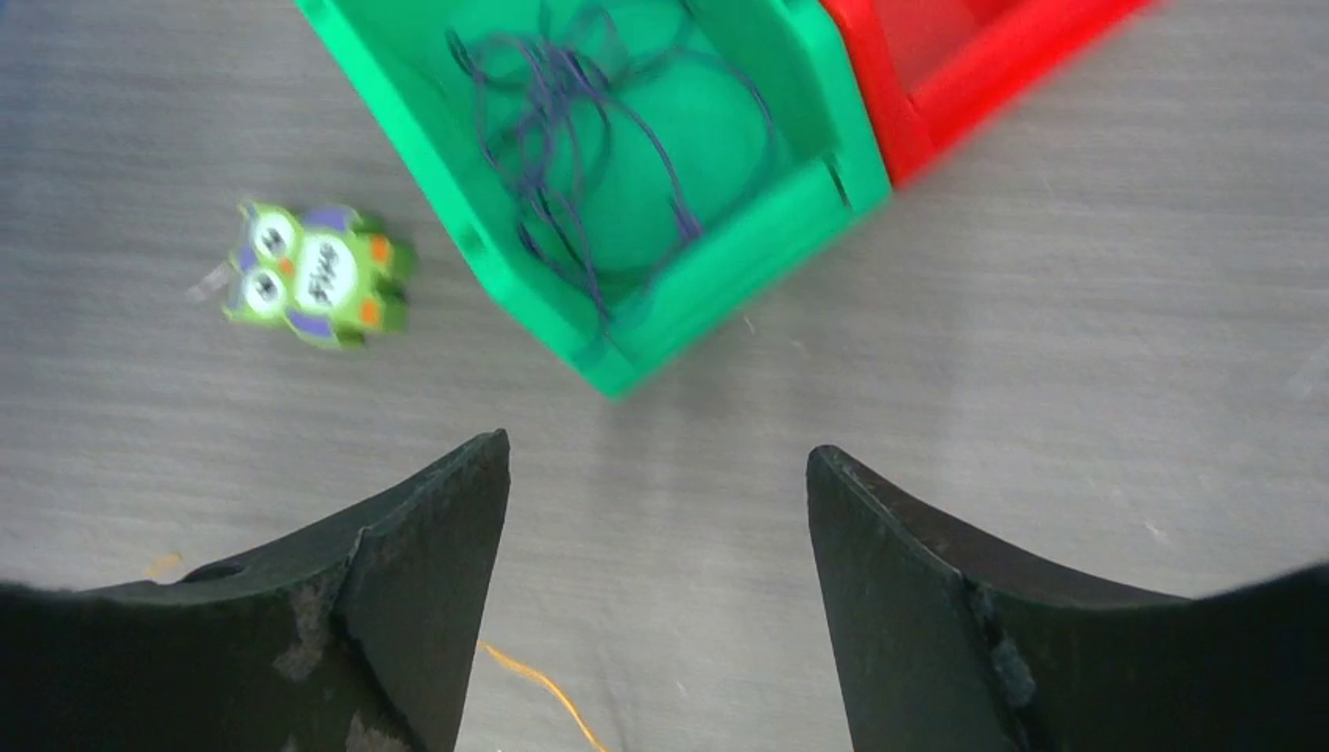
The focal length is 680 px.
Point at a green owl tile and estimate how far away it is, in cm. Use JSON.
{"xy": [320, 267], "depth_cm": 26.9}
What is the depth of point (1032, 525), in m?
0.25
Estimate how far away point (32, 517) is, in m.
0.31
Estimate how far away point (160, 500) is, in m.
0.30
